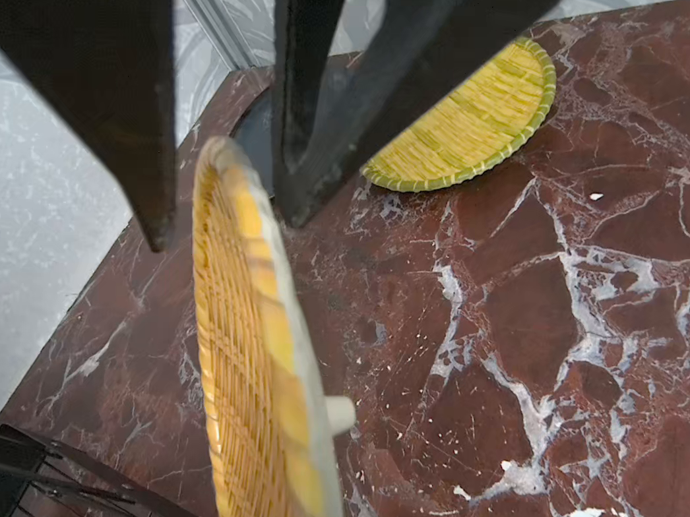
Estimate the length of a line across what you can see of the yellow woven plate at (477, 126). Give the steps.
Actual size ≈ 15.7 cm
Edges: (399, 190), (552, 64)
Size in pixels = √((552 − 399)² + (190 − 64)²) = 198 px
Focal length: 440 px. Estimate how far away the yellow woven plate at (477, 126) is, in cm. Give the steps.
Depth = focal length × actual size / size in pixels = 440 × 15.7 / 198 = 34.9 cm
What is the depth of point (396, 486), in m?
0.27
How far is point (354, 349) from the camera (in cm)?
33.4
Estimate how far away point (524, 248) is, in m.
0.32
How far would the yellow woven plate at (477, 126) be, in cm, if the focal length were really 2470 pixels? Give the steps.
Depth = focal length × actual size / size in pixels = 2470 × 15.7 / 198 = 195.9 cm
